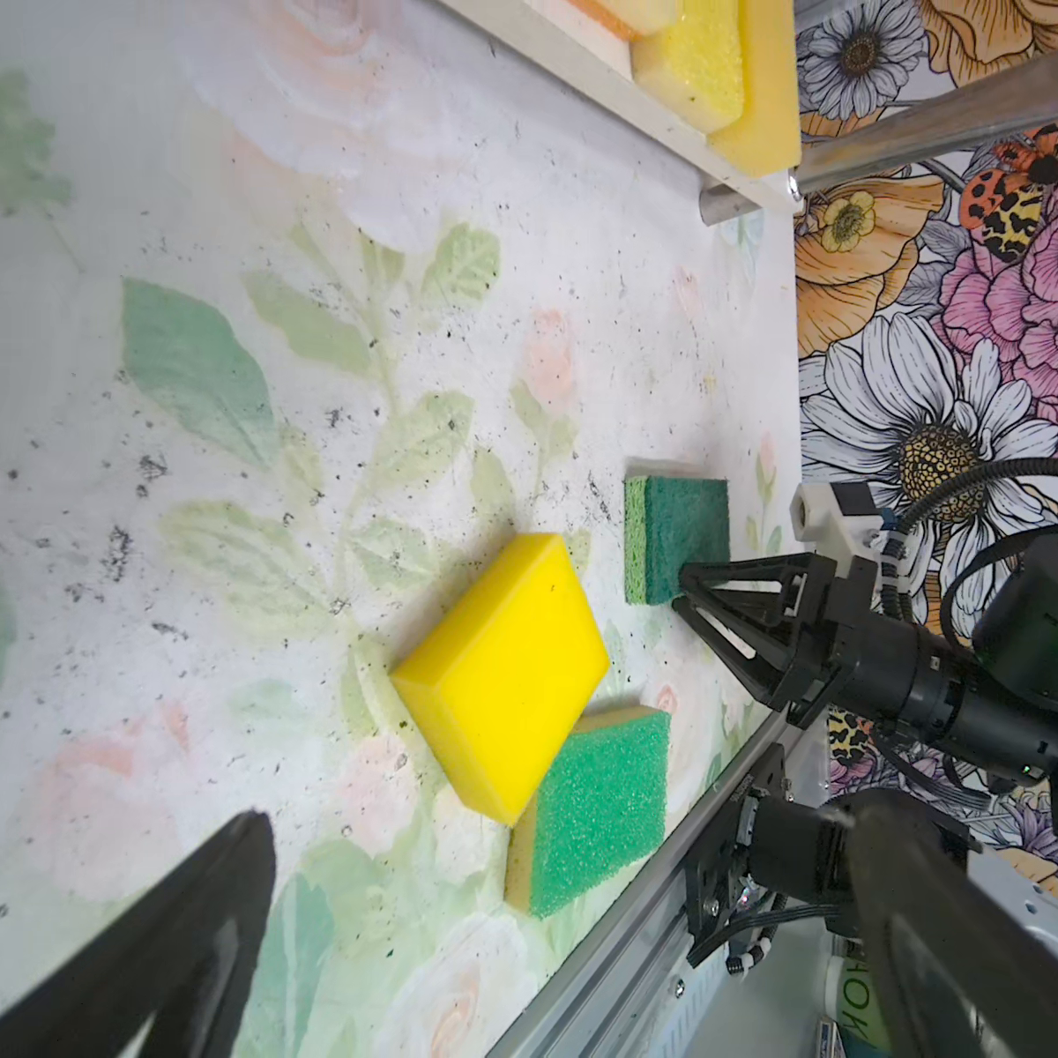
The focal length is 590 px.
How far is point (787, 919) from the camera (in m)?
0.420
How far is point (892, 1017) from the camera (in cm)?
8.6
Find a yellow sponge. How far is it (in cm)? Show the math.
Position in the image: (502, 667)
Edge pixels: (440, 763), (587, 598)
Size in pixels = sqrt((587 - 440)^2 + (763 - 598)^2) = 221 px
True size ≈ 8.6 cm
Distance from the camera = focal length * true size / size in pixels = 590 * 8.6 / 221 = 23.0 cm
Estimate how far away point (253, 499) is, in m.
0.174
